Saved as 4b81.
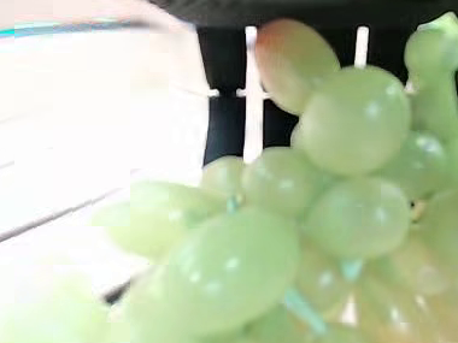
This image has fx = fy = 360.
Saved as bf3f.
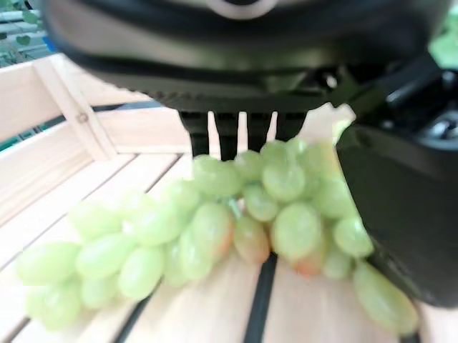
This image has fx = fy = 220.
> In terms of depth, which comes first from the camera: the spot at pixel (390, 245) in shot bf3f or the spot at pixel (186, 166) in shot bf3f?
The spot at pixel (390, 245) in shot bf3f.
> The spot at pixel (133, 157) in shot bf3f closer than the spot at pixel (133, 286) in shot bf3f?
No.
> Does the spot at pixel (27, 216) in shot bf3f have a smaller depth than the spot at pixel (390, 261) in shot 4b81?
No.
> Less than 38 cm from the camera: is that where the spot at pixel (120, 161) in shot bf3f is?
Yes.
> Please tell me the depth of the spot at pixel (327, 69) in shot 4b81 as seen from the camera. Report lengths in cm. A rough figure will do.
7 cm.
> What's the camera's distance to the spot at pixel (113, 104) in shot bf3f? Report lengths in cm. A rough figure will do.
26 cm.
